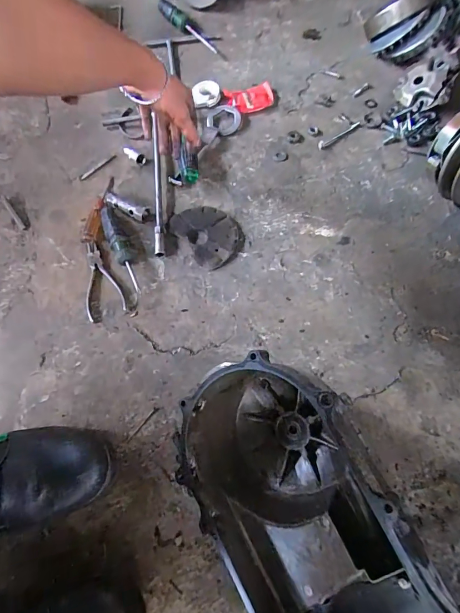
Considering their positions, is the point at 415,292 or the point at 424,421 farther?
the point at 415,292

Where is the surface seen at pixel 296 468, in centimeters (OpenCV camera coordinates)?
(7.4, 18.2, 41.9)

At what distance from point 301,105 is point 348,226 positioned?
277 millimetres

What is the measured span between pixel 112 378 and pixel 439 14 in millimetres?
805

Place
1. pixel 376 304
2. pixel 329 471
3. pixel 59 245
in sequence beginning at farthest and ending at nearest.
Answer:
pixel 59 245
pixel 376 304
pixel 329 471

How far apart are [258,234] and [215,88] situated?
0.305 m

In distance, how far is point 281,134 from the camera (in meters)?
0.659

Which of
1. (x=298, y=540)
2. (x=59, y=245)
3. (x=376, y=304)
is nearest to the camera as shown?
(x=298, y=540)

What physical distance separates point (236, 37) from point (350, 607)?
0.929m

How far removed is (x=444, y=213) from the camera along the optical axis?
0.582 meters

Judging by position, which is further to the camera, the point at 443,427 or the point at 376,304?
the point at 376,304

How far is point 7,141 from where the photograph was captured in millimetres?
667

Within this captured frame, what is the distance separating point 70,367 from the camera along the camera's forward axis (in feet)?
1.648

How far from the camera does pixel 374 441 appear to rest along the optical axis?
443 millimetres

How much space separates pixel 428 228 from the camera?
57.1 centimetres

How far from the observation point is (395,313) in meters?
0.514

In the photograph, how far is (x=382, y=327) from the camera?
50.5 centimetres

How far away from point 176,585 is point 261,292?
36.0 centimetres

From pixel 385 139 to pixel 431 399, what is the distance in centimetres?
44.0

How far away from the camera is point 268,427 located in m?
0.442

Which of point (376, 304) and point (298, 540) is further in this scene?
point (376, 304)

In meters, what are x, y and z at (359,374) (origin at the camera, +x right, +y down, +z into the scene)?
(0.166, 0.088, 0.481)

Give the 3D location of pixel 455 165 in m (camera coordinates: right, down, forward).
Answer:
(0.319, -0.199, 0.529)
